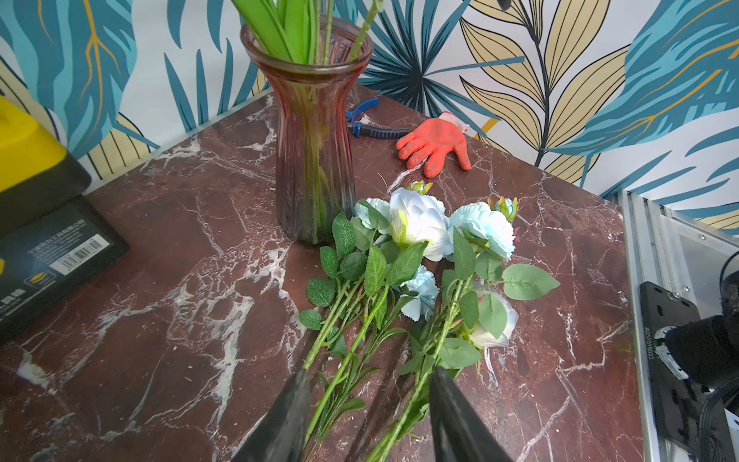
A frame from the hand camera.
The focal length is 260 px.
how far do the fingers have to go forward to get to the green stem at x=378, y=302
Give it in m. ~0.150 m
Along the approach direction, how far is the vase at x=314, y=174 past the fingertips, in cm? ~19.7 cm
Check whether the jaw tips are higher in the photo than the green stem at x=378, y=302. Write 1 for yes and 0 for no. 0
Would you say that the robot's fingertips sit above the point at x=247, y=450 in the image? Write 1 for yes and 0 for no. 1
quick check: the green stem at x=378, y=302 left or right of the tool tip Right
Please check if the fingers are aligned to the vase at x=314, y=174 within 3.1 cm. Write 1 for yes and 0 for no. 0
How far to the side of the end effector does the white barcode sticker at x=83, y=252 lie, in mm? 286 mm to the left
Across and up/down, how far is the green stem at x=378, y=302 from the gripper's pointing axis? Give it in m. 0.010 m to the right, then 0.099 m down
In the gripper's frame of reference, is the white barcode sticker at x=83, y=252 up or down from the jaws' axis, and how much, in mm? 48 mm down
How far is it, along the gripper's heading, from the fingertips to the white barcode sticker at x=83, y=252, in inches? ~6.3 in
